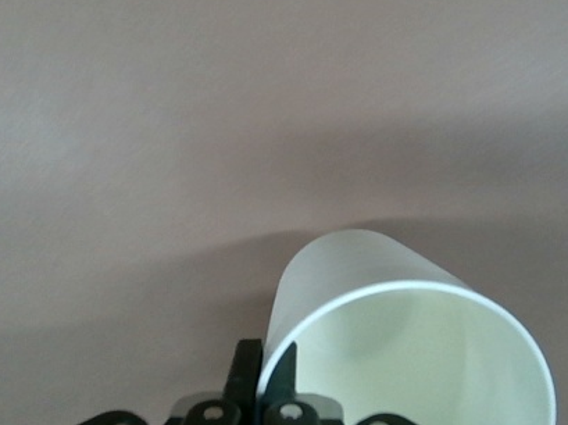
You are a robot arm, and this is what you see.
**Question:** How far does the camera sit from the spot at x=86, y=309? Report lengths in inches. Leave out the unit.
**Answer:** 9.1

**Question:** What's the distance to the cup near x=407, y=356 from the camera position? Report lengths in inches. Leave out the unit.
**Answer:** 8.1

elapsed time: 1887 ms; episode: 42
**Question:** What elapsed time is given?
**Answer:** The elapsed time is 1887 ms.

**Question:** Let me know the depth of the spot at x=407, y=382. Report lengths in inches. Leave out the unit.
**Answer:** 7.8

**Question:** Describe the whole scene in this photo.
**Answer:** A black gripper at the bottom edge holds the rim of a white, open cup-like container, whose empty inside faces the camera. Behind it is a plain greyish-beige surface with soft shadows across it. Nothing else is clearly in view.

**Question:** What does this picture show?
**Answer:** It shows a white cup with its rim between the black fingers of a gripper, against a plain greyish-beige surface.

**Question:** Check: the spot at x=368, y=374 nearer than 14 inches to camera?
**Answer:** yes

